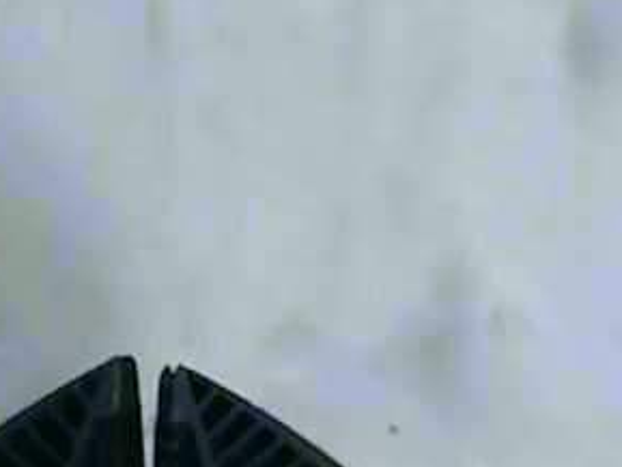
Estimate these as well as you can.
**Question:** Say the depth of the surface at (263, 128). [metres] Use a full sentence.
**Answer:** The camera's distance to the surface at (263, 128) comes out to 0.132 m.

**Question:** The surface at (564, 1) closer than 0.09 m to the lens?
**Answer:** no

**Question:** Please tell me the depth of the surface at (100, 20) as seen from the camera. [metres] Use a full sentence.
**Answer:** The surface at (100, 20) appears at a camera distance of 0.127 m.

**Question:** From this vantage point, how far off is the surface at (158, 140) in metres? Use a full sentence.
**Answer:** From the look of it, the surface at (158, 140) is 0.129 m from the camera.

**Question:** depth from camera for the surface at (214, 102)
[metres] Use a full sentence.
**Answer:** The distance between the lens and the surface at (214, 102) is 0.130 m.

